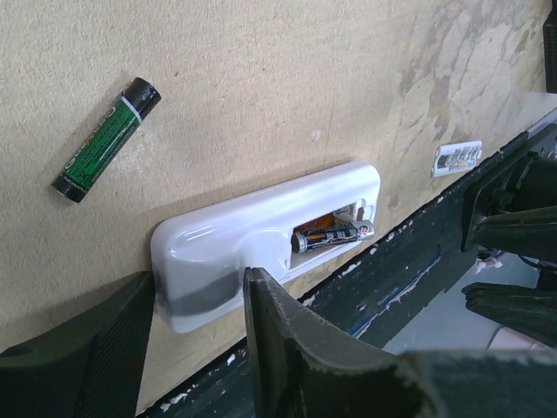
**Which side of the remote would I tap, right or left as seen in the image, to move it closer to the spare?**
right

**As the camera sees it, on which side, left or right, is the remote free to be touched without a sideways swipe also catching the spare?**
right

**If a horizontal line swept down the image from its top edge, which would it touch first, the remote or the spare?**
the spare

